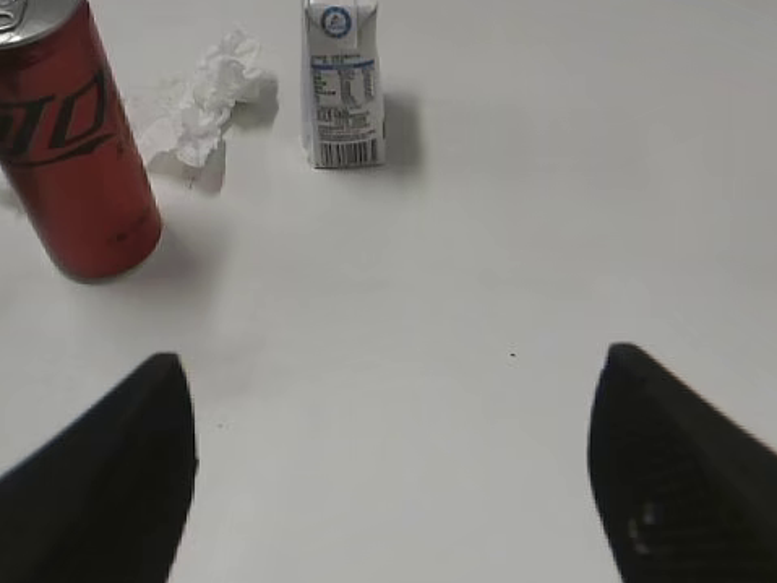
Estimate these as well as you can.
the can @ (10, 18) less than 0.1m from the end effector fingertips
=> no
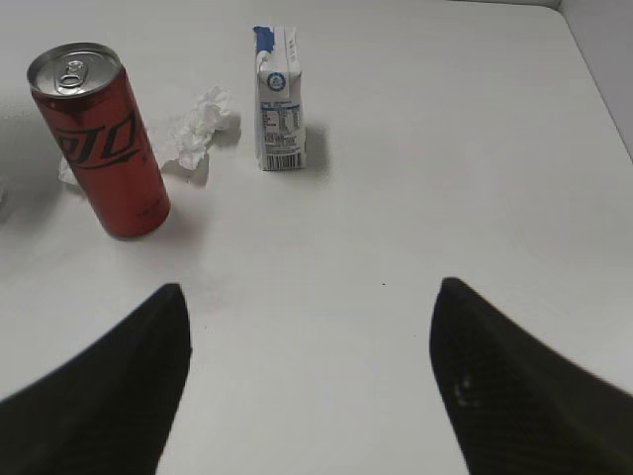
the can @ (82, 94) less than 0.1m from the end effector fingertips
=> no
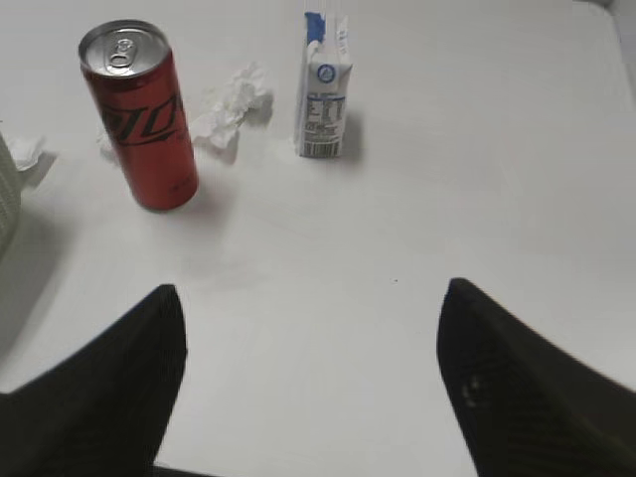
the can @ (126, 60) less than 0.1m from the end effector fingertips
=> no
